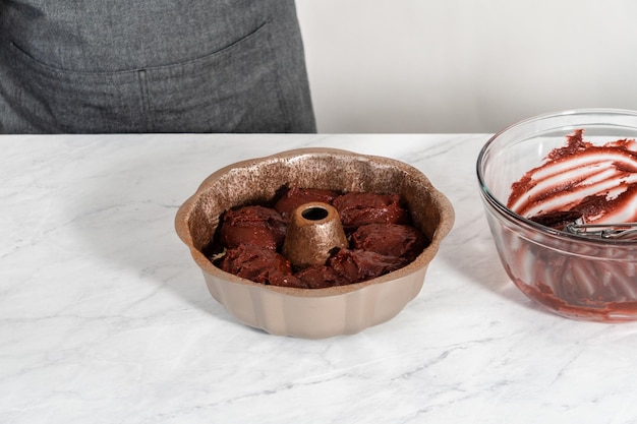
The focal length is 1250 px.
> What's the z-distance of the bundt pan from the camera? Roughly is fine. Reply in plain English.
Its depth is about 107 centimeters.
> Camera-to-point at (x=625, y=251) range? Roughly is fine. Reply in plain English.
It's 107 centimeters away.
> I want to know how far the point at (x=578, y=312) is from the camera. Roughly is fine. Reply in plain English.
It's about 113 centimeters away.
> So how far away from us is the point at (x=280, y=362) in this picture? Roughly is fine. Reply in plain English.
Close to 111 centimeters.
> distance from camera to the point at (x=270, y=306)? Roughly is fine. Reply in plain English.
Around 109 centimeters.
